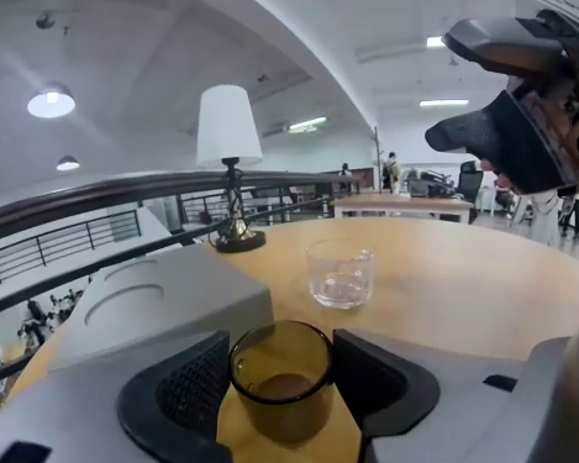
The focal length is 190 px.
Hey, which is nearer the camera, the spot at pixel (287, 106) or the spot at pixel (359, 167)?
the spot at pixel (287, 106)

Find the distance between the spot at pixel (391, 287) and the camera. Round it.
0.2 m

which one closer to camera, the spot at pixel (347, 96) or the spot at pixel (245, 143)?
the spot at pixel (245, 143)

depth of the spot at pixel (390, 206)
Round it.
1.3 m

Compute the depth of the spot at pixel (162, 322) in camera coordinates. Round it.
0.1 m

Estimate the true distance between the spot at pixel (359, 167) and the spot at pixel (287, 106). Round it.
3.0 m

